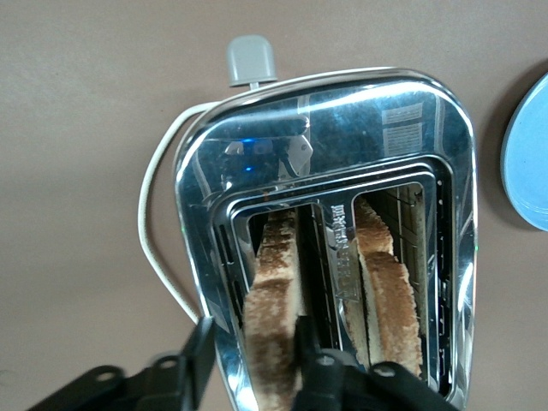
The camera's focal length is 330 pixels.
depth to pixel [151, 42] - 0.289 m.
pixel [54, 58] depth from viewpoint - 0.284 m.
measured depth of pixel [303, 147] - 0.150 m.
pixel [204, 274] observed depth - 0.164 m.
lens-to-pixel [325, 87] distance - 0.146 m.
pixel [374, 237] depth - 0.165 m.
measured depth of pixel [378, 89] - 0.147 m.
